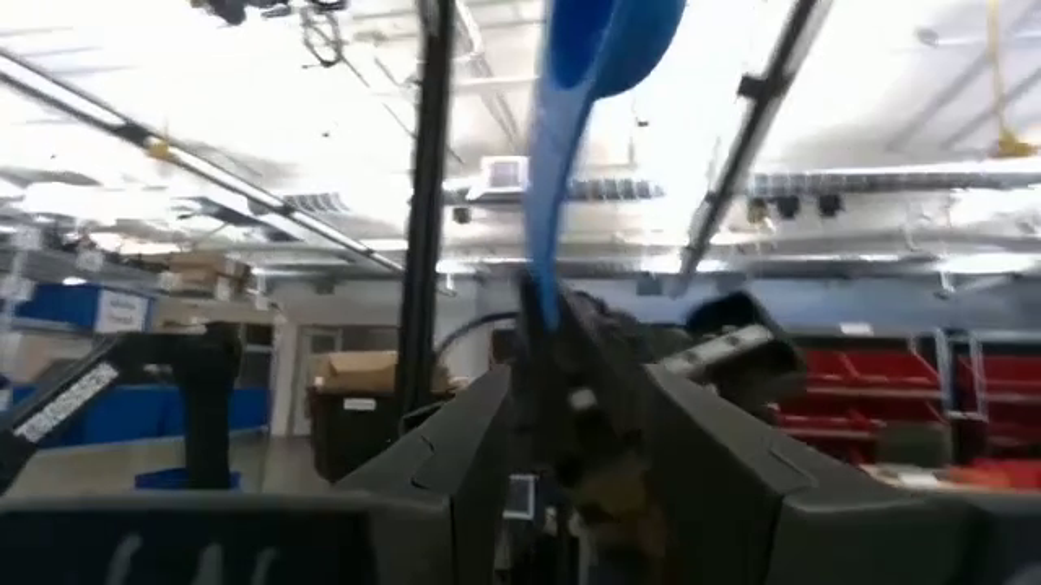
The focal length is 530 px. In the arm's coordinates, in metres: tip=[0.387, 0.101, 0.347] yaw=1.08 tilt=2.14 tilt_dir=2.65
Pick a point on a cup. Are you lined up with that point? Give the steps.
Cup: at (610, 41)
Where the gripper would land if it went straight down: (573, 385)
Offset right in the picture ~ 0.009 m
Offset up in the picture ~ -0.004 m
Picture right, in the arm's axes = (cos(yaw), sin(yaw)) = (cos(1.08), sin(1.08)) = (0.471, 0.882)
Picture up, in the arm's axes = (-sin(yaw), cos(yaw)) = (-0.882, 0.471)
Move = offset right * picture right + offset up * picture up = 0.009 * (0.471, 0.882) + (-0.004) * (-0.882, 0.471) = (0.008, 0.006) m
Goal = tip + move = (0.387, 0.101) + (0.008, 0.006) = (0.395, 0.107) m
Length of the move = sqrt(0.008**2 + 0.006**2) = 0.010 m
Lined up (within 0.02 m)? 0.010 < 0.02, so yes
